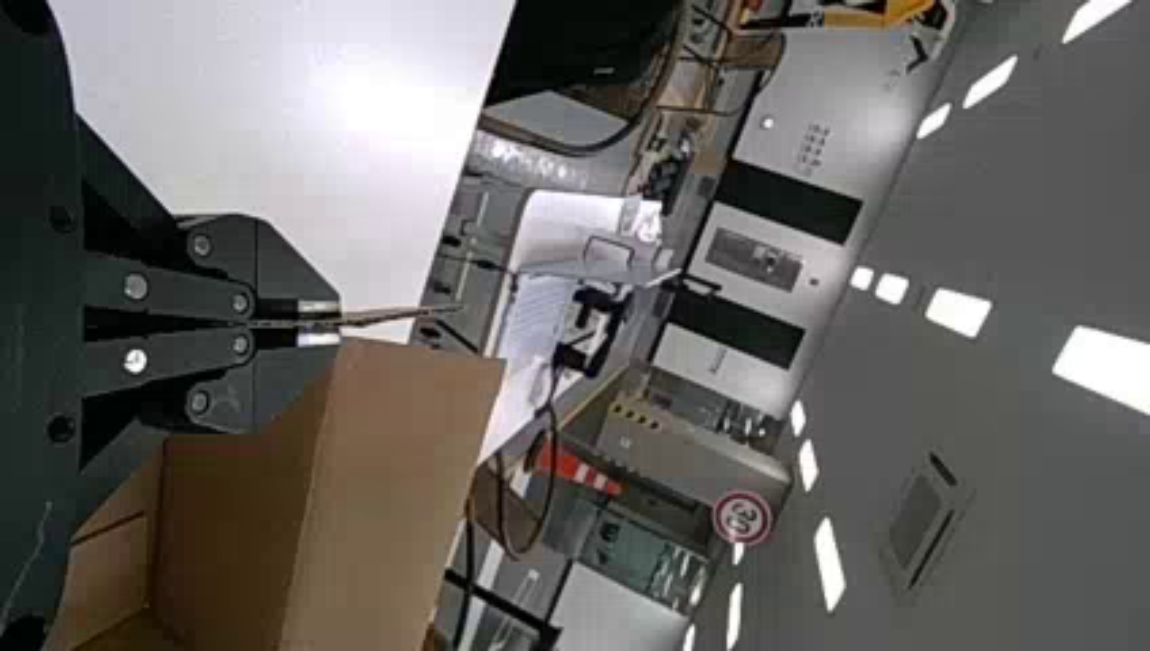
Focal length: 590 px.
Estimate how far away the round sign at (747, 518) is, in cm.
463.7
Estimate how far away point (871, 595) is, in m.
4.09
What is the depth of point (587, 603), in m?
11.42
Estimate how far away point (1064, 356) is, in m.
2.96
